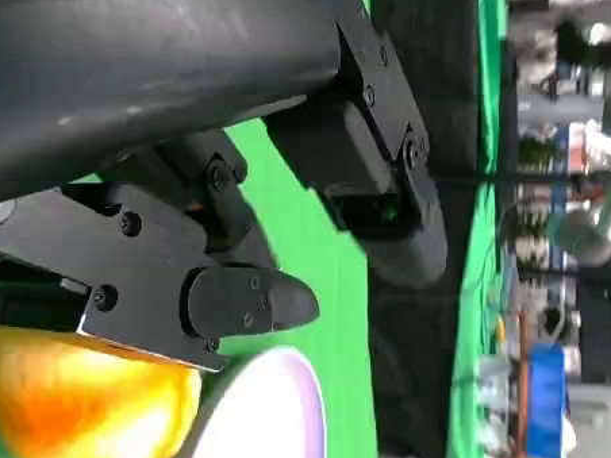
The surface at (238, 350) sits 35.0 cm from the camera.
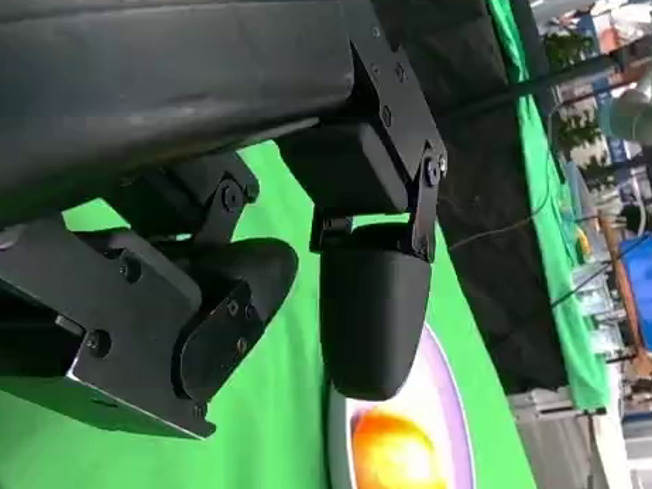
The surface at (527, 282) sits 105.3 cm from the camera.
